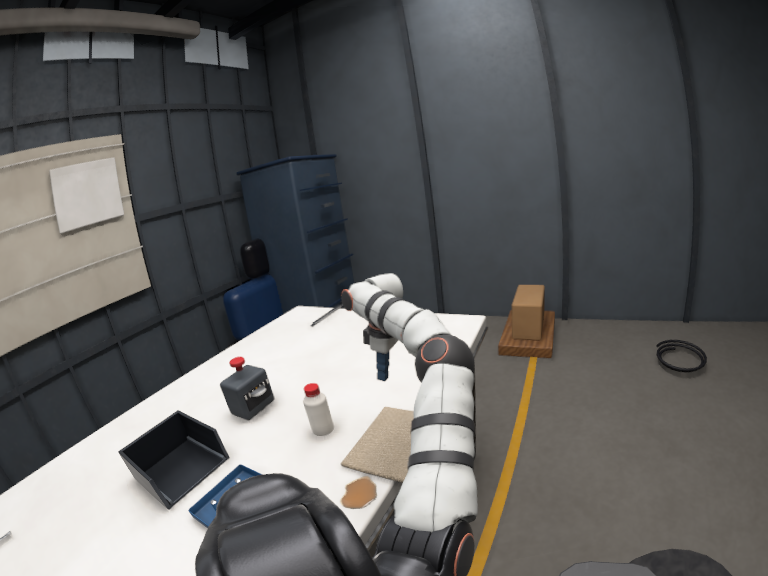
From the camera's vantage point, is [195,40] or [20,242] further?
[195,40]

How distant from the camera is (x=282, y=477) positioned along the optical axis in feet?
0.518

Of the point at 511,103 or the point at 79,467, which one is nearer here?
the point at 79,467

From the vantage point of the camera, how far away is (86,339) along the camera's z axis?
2163 mm

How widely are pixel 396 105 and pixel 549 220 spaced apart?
6.080 ft

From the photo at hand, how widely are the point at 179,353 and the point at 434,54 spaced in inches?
147.41

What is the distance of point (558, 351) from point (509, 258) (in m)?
1.037

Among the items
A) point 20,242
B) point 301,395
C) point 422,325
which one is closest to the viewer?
point 422,325

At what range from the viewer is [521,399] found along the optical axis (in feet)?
7.246

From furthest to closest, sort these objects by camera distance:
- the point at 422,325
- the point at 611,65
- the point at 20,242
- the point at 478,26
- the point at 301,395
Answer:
the point at 478,26 > the point at 611,65 > the point at 20,242 > the point at 301,395 > the point at 422,325

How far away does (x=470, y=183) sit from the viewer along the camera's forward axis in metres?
3.230

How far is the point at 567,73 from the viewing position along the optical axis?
2462 mm

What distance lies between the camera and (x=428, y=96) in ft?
10.167

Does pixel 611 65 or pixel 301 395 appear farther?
pixel 611 65

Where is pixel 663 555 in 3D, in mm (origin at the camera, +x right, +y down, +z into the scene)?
(809, 774, 604)

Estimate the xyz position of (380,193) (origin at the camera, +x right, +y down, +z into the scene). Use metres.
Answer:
(-0.037, -0.991, 3.683)

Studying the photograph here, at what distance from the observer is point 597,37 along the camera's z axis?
2.201 metres

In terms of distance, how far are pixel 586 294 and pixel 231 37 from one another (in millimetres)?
4615

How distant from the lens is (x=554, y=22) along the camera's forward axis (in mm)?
2319

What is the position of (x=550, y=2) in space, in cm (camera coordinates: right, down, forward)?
(148.7, -255.0, 225.1)

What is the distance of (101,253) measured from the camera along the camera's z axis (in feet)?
7.309

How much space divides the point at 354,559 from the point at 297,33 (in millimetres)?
4580

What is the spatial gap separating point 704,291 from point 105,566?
13.862 ft
